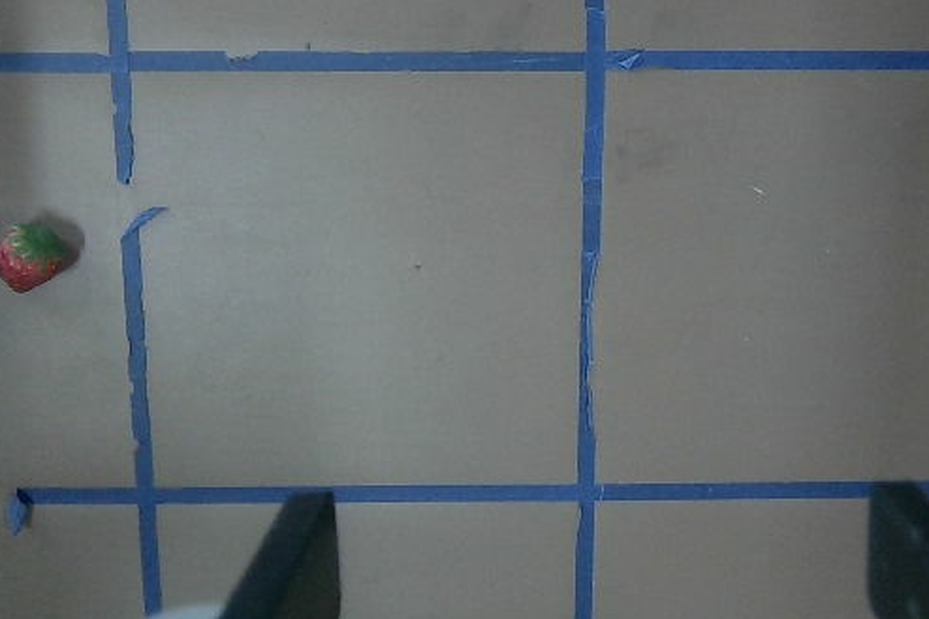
Centering the tool tip on the red strawberry calls for a sideways translation of 0.266 metres to the left.
The approach-axis offset between the TCP and the red strawberry is 0.273 metres.
